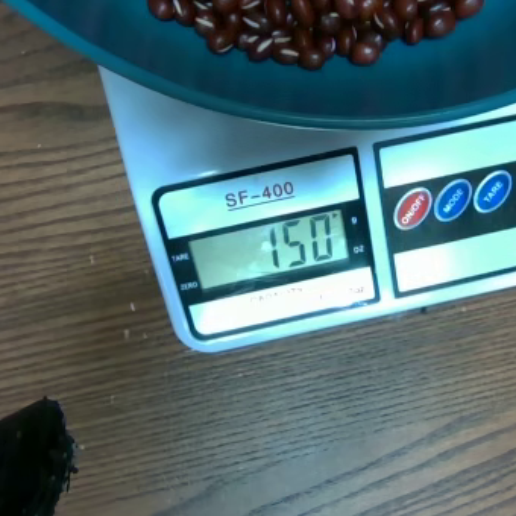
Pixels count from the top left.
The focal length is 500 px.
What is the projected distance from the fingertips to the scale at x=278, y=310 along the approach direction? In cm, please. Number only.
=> 8.0
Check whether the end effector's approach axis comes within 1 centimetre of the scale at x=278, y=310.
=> no
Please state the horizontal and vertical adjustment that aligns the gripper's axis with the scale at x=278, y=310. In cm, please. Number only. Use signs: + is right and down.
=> (-1.2, 2.4)
